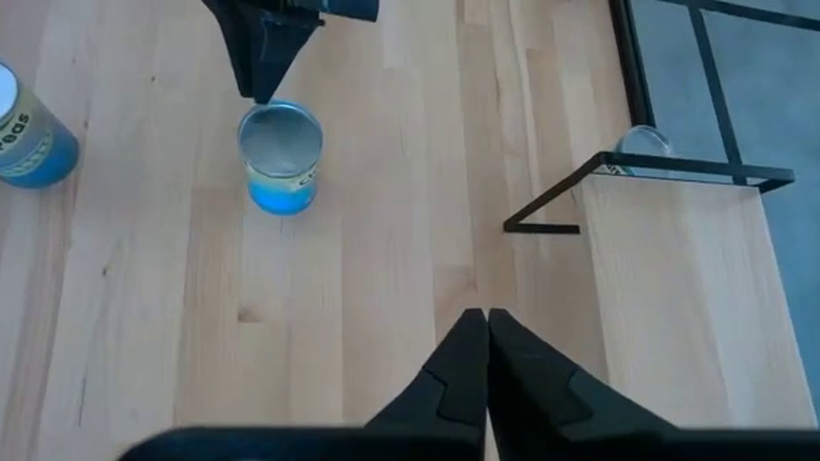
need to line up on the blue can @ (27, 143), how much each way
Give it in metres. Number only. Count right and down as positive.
(-0.329, -0.009)
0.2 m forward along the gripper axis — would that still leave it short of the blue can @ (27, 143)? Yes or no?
yes
